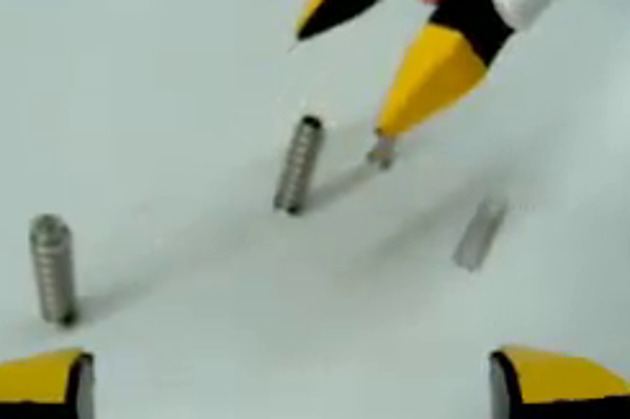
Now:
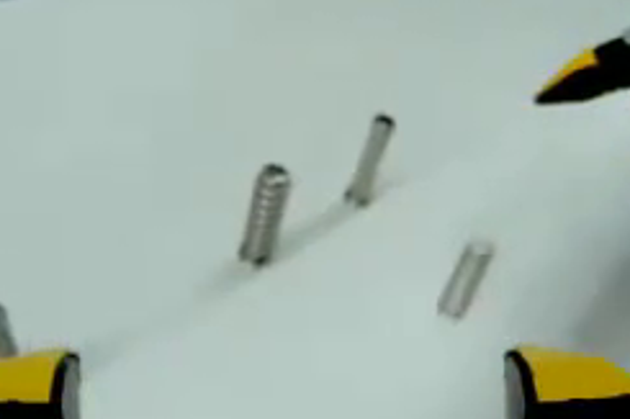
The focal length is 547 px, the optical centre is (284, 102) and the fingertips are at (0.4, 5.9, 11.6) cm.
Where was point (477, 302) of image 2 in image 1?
[491, 256]
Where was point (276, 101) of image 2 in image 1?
[301, 74]
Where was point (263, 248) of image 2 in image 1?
[296, 197]
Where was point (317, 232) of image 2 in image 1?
[344, 188]
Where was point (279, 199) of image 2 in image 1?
[313, 149]
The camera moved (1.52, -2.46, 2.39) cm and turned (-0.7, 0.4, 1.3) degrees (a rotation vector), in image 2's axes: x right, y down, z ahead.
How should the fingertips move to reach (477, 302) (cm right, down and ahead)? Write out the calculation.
Same point in image 1: (491, 256)
Lens distortion: too large to triangulate
Estimated depth ≈ 26.0 cm
Right of the camera ≈ 10.1 cm
Down from the camera ≈ 10.5 cm
From the fingertips = (right, down, depth) − fingertips = (10.1, 10.5, 26.0) − (0.4, 5.9, 11.6) = (9.7, 4.6, 14.4) cm
Between the fingers? no
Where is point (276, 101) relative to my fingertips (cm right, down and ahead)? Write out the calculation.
Same point in image 1: (301, 74)
Lens distortion: small
Without the rotation = (301, 74) rotated by (0.7, -0.4, -1.3) degrees = (296, 67)
Disparity in y = 67 − 101 = -34 px
Pixels from centre = 67 − 102 = -35 px
Depth = (focal length × move down − pixels from centre × move ahead) ÷ disparity = (547 × (-2.46) − (-35) × 2.39) ÷ (-34) = (-1345.62 − (-83.65)) ÷ (-34) = -1261.97 ÷ (-34) = 37.1 cm
Right of the camera = (x − centre x) × depth ÷ focal length = (276 − 284) × 37.1 ÷ 547 = -0.5 cm
Down from the camera = (y − centre y) × depth ÷ focal length = (101 − 102) × 37.1 ÷ 547 = -0.1 cm
From the fingertips = (right, down, depth) − fingertips = (-0.5, -0.1, 37.1) − (0.4, 5.9, 11.6) = (-0.9, -6.0, 25.5) cm
Between the fingers? no
